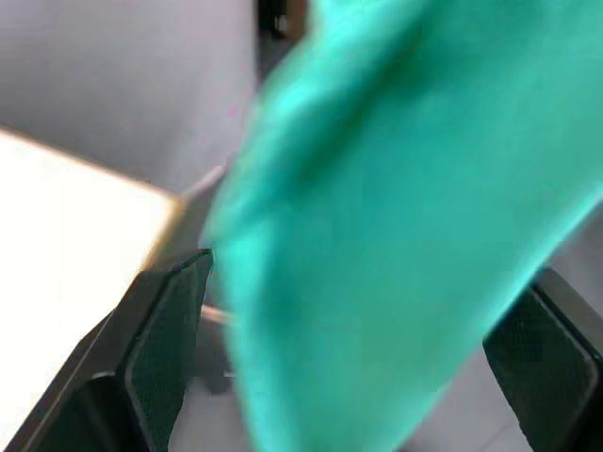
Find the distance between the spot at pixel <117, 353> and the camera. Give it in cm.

6.2cm

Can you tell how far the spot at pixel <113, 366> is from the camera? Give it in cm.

6.0cm

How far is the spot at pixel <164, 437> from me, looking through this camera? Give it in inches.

2.9in

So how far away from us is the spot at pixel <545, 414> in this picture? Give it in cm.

7.1cm

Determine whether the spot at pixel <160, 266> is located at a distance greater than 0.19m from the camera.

No

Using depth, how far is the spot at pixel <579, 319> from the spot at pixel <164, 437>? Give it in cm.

8.1cm

